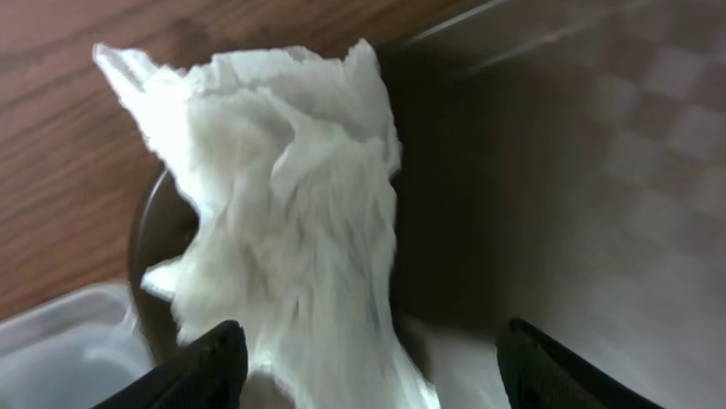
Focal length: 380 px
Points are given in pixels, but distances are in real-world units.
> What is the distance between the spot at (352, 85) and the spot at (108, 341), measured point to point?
Estimated: 122 mm.
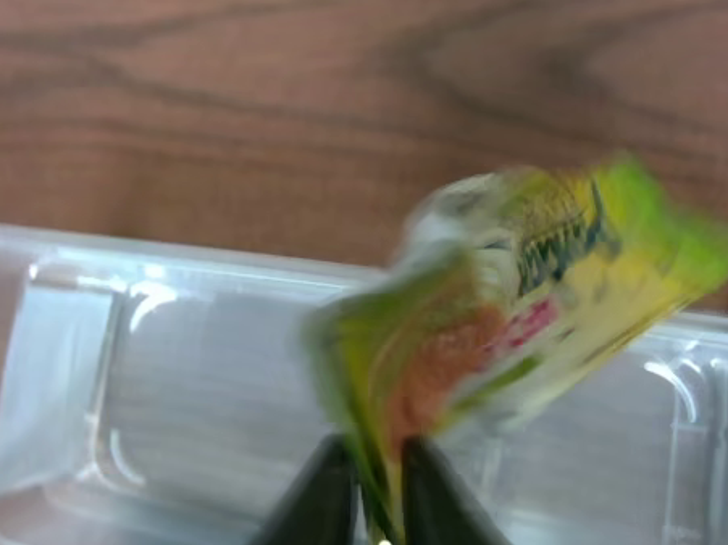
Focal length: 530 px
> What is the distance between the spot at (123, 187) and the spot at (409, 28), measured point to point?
Estimated: 186 mm.
